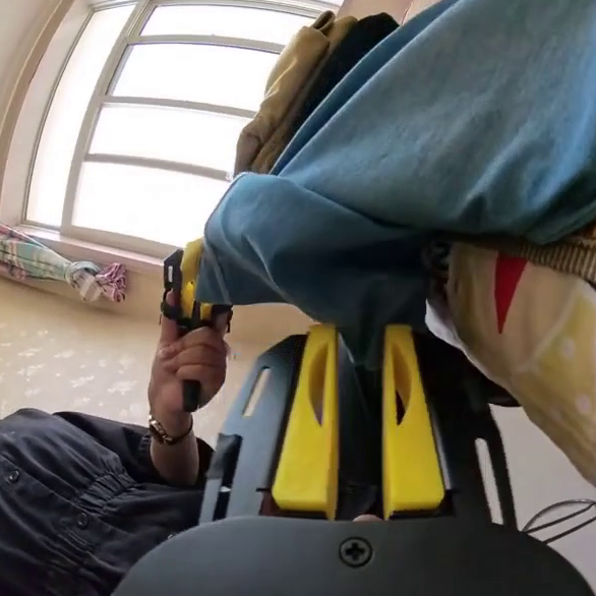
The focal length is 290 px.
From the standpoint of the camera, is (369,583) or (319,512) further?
(319,512)

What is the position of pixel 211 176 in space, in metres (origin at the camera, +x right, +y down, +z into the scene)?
(-0.541, -0.729, 1.656)

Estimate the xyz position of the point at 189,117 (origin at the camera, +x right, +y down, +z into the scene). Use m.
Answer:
(-0.721, -1.130, 1.597)

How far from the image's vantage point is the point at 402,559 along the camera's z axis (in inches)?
1.37

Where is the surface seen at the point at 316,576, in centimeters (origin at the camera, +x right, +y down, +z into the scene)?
(0.1, 4.8, 3.5)

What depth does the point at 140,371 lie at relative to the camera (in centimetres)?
125.2

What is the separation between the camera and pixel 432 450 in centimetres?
6.0

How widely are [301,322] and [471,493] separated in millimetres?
1665

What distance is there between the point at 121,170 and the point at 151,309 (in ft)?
3.14

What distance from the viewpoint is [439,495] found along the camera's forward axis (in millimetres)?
49

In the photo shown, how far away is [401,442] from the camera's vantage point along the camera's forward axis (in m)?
0.06

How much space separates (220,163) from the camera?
1653 mm

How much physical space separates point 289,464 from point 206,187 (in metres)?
1.86

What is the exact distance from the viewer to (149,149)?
5.432 feet

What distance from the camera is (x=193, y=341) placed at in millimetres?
322

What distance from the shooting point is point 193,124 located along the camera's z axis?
5.278ft

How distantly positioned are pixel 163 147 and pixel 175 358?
1.83m

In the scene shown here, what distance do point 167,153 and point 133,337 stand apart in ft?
3.69

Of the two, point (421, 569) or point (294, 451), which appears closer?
point (421, 569)

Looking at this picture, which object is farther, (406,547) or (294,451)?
(294,451)

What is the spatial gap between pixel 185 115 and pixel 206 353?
6.147 feet
